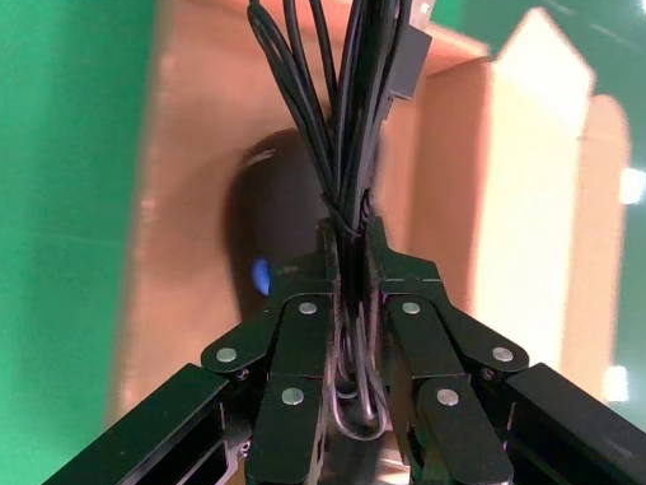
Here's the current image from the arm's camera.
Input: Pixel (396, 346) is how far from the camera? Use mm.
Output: 106
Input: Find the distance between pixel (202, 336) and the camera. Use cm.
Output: 27.0
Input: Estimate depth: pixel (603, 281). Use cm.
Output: 44.4
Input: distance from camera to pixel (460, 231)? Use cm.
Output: 31.6
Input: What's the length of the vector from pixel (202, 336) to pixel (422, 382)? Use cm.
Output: 19.3
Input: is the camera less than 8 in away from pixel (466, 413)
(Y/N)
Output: Y.
